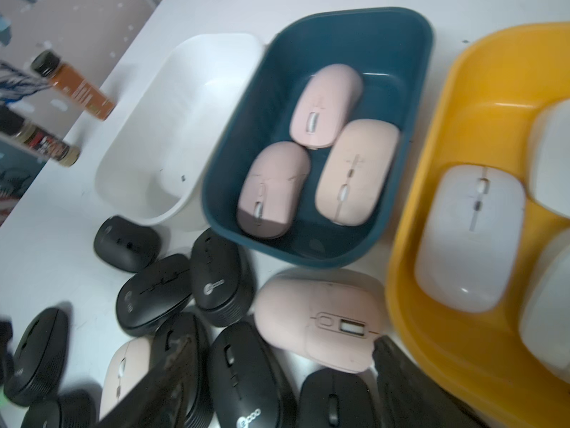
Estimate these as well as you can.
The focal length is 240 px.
Q: What two moves in the plane perpendicular to the gripper's axis would put the TCP in line with the blue bin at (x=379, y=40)?
A: Shift it 9.7 centimetres to the right and 12.4 centimetres up.
Q: How far do the fingertips need to slide left or right to match up with the matte black oval wireless mouse at (x=42, y=346)?
A: Should be 27.6 centimetres to the left.
Q: How far ahead, along the approach direction, is the matte black oval wireless mouse at (x=42, y=346) from the gripper fingers?
A: 11.4 centimetres forward.
Q: how far till the fingertips are even with the blue bin
A: Still 23.2 centimetres.
